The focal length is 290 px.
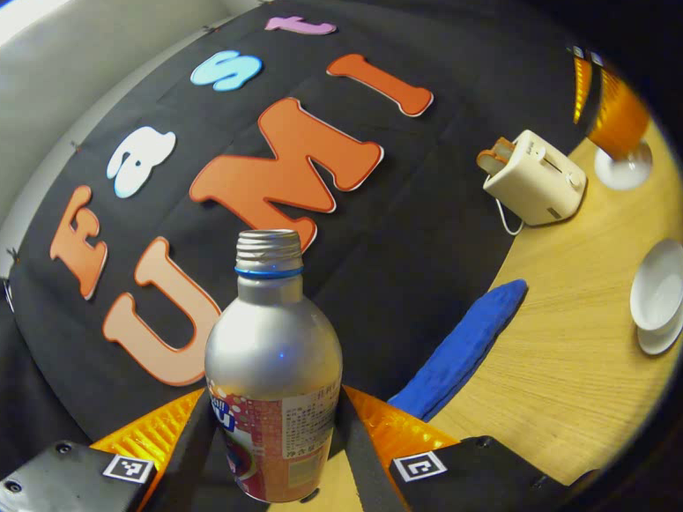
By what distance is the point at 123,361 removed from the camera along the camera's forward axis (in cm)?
45.4

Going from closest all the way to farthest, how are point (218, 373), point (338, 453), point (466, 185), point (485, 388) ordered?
1. point (218, 373)
2. point (485, 388)
3. point (338, 453)
4. point (466, 185)

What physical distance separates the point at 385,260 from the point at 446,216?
191 millimetres

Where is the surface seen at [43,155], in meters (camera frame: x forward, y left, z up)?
(0.941, 1.866, 0.845)

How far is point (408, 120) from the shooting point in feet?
1.922

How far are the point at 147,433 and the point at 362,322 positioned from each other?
1.532ft

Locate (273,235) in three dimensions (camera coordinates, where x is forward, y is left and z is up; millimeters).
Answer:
(100, 24, 8)

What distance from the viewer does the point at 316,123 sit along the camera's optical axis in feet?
1.924

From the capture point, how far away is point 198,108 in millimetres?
592

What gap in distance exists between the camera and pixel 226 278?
0.504 metres

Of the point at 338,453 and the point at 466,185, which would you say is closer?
the point at 338,453

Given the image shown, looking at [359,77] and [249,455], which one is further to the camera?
[359,77]

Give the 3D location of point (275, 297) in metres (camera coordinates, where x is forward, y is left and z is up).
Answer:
(0.100, 0.024, -0.017)

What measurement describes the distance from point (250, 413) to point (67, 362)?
793mm

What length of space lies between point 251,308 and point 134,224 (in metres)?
0.626

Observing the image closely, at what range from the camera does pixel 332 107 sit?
0.599 meters

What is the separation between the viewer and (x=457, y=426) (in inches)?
11.05

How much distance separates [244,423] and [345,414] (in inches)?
1.82

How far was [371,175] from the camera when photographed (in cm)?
57.7

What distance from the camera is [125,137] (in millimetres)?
591

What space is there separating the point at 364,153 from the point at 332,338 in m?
0.557

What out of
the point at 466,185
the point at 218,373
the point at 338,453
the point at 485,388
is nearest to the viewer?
the point at 218,373
